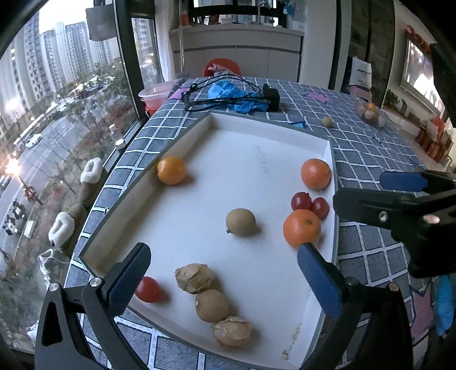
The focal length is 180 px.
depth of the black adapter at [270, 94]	0.33m.
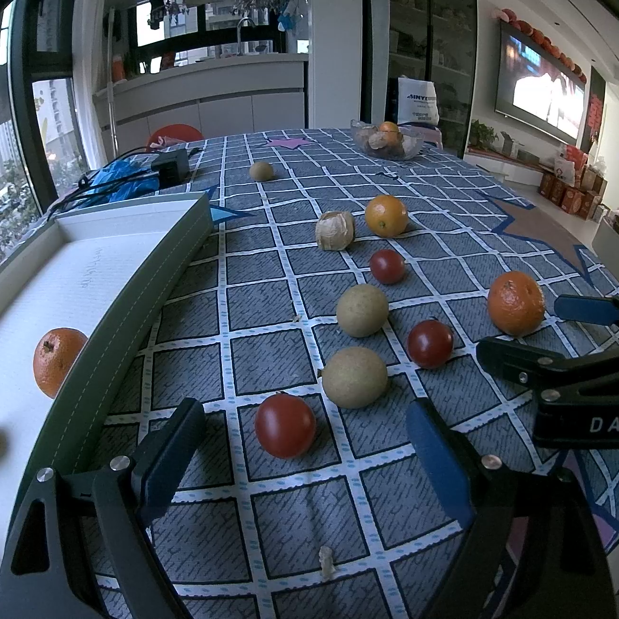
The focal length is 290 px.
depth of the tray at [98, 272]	0.19m.
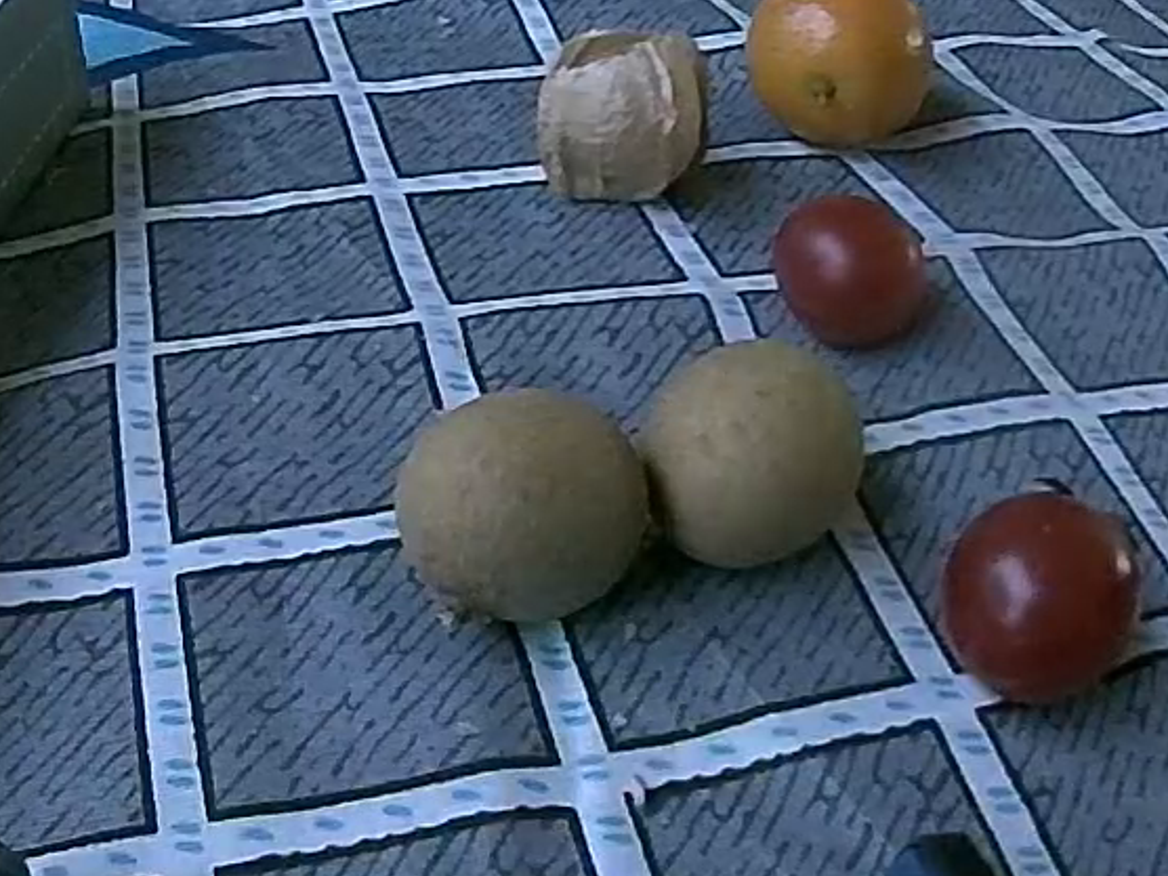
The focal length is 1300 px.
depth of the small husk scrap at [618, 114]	0.19m.
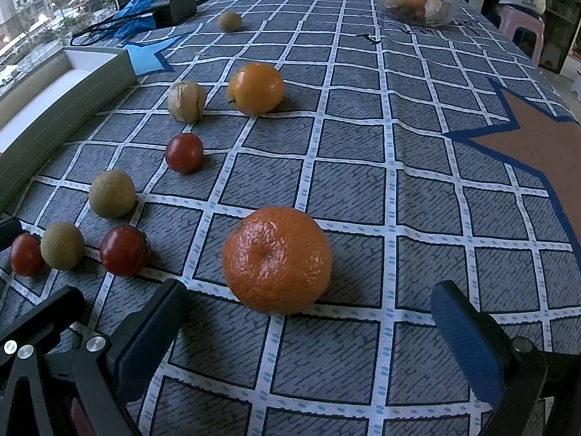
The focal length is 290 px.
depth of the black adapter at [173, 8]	0.31m.
